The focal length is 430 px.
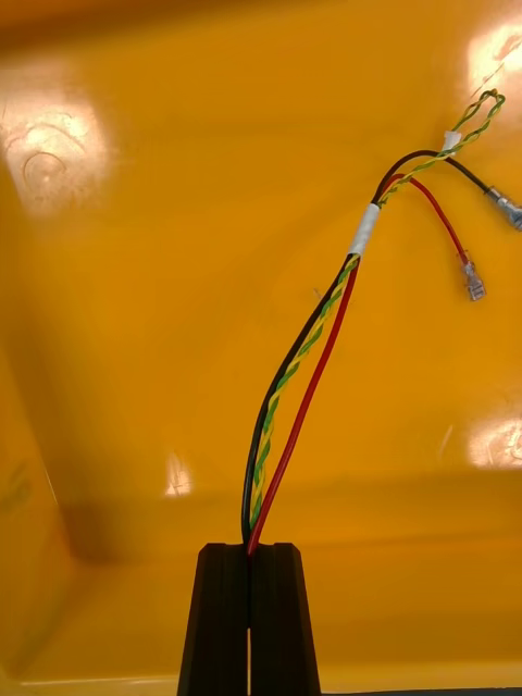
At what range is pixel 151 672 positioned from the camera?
197 millimetres

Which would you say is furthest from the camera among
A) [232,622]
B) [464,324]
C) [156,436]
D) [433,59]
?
[156,436]

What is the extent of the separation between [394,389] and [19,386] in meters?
0.19

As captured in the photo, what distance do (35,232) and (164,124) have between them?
0.08 m

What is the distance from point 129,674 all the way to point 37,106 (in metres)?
0.26

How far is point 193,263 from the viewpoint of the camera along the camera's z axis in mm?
194

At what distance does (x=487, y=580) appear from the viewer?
211mm

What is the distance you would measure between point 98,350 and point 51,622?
5.62 inches

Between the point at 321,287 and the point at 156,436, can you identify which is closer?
the point at 321,287

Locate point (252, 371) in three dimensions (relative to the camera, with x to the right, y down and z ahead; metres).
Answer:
(0.001, 0.011, 0.209)

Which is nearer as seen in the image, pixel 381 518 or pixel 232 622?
pixel 232 622

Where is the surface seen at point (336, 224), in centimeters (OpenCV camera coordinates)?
(3.7, -5.3, 18.5)

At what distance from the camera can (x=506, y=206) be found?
6.98 inches

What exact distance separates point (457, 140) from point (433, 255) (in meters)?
0.05

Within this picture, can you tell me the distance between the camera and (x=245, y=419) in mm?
217

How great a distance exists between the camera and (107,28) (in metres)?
0.17

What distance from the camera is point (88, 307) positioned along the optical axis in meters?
0.20

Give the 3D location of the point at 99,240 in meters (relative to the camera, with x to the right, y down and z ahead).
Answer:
(-0.069, -0.048, 0.193)

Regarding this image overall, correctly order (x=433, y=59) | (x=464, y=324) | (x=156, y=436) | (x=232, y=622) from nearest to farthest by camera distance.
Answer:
(x=232, y=622) < (x=433, y=59) < (x=464, y=324) < (x=156, y=436)

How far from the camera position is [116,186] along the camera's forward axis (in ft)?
0.61

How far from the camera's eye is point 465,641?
190 mm

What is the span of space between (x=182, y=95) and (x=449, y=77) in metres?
0.10

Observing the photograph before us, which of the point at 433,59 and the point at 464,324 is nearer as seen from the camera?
the point at 433,59
